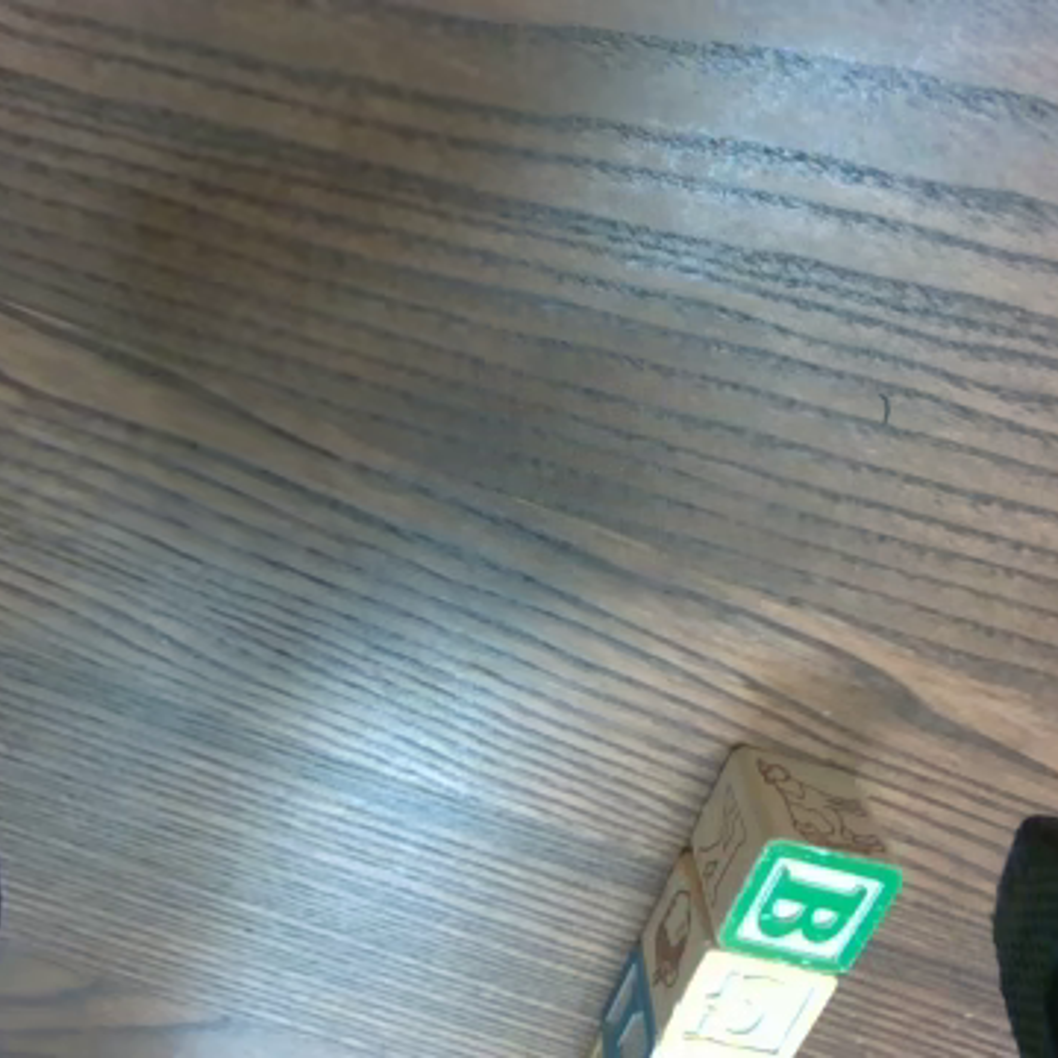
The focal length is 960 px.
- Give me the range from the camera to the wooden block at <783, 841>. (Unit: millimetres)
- around 184 mm
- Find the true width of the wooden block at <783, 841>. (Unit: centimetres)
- around 4.4 cm
